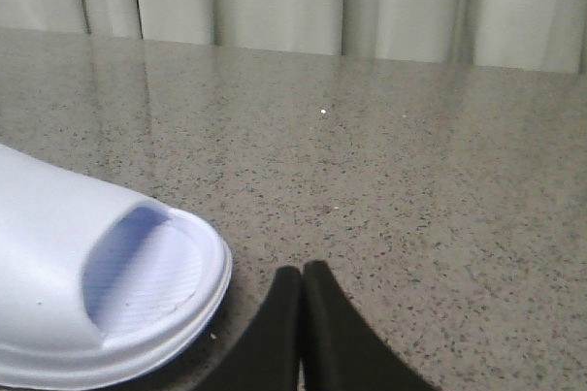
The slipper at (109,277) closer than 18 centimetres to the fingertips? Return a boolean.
true
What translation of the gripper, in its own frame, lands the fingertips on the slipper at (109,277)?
left 7.7 centimetres / down 3.6 centimetres / forward 6.5 centimetres
